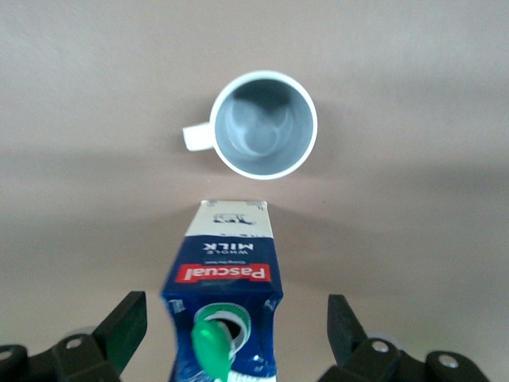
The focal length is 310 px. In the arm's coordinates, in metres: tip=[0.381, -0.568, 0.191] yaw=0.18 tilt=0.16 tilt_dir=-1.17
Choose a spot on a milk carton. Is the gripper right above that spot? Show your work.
Milk carton: pixel (221, 294)
Spot straight below the gripper: (237, 311)
Error right in the picture ≈ -0.008 m
Error up in the picture ≈ 0.010 m
Picture right, in the arm's axes = (cos(yaw), sin(yaw)) = (cos(0.18), sin(0.18)) = (0.984, 0.179)
Picture up, in the arm's axes = (-sin(yaw), cos(yaw)) = (-0.179, 0.984)
Move = error right × picture right + error up × picture up = -0.008 × (0.984, 0.179) + 0.010 × (-0.179, 0.984) = (-0.010, 0.008) m
New position = tip + move = (0.381, -0.568) + (-0.010, 0.008) = (0.371, -0.560) m
Length of the move = √((-0.010)² + 0.008²) = 0.013 m
Lined up (within 0.02 m)? 0.013 < 0.02, so yes
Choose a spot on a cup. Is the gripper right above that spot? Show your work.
Cup: pixel (260, 129)
Spot straight below the gripper: (237, 311)
Error right in the picture ≈ 0.023 m
Error up in the picture ≈ 0.088 m
Picture right, in the arm's axes = (cos(yaw), sin(yaw)) = (cos(0.18), sin(0.18)) = (0.984, 0.179)
Picture up, in the arm's axes = (-sin(yaw), cos(yaw)) = (-0.179, 0.984)
Move = error right × picture right + error up × picture up = 0.023 × (0.984, 0.179) + 0.088 × (-0.179, 0.984) = (0.007, 0.091) m
New position = tip + move = (0.381, -0.568) + (0.007, 0.091) = (0.388, -0.477) m
Length of the move = √(0.007² + 0.091²) = 0.091 m
Lined up (within 0.02 m)? 0.091 ≥ 0.02, so no
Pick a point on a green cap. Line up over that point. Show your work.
Green cap: pixel (215, 346)
Spot straight below the gripper: (237, 311)
Error right in the picture ≈ -0.012 m
Error up in the picture ≈ -0.011 m
Picture right, in the arm's axes = (cos(yaw), sin(yaw)) = (cos(0.18), sin(0.18)) = (0.984, 0.179)
Picture up, in the arm's axes = (-sin(yaw), cos(yaw)) = (-0.179, 0.984)
Move = error right × picture right + error up × picture up = -0.012 × (0.984, 0.179) + (-0.011) × (-0.179, 0.984) = (-0.010, -0.013) m
New position = tip + move = (0.381, -0.568) + (-0.010, -0.013) = (0.371, -0.581) m
Length of the move = √((-0.010)² + (-0.013)²) = 0.016 m
Lined up before moving (within 0.02 m)? 0.016 < 0.02, so yes
